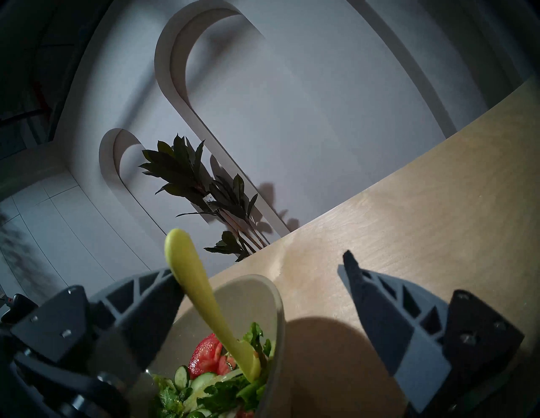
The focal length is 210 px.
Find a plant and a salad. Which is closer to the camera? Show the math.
Plant: pixel (177, 164), depth ≈ 135.5 cm
Salad: pixel (211, 386), depth ≈ 13.7 cm
Depths: 13.7 < 135.5
Closer: salad
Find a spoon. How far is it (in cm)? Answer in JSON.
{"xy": [250, 365], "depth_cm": 13.8}
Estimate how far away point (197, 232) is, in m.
2.111
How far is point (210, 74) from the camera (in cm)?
146.6
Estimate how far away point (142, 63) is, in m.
1.376
